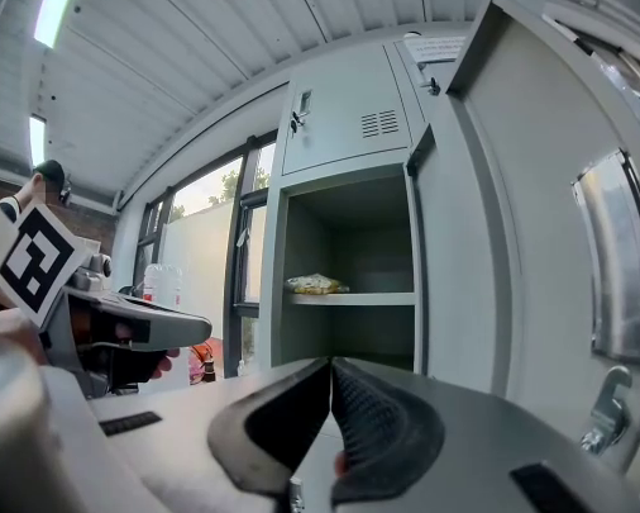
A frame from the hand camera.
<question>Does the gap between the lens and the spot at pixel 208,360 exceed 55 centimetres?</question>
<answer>yes</answer>
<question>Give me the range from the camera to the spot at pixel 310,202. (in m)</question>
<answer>0.471 metres</answer>
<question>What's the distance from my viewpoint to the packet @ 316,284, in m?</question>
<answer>0.349 metres</answer>
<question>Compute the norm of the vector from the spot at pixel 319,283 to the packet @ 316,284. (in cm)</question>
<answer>0.5 centimetres</answer>
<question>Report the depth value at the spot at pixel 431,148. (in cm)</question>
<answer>20.6 centimetres</answer>
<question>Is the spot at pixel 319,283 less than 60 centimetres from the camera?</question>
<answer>yes</answer>
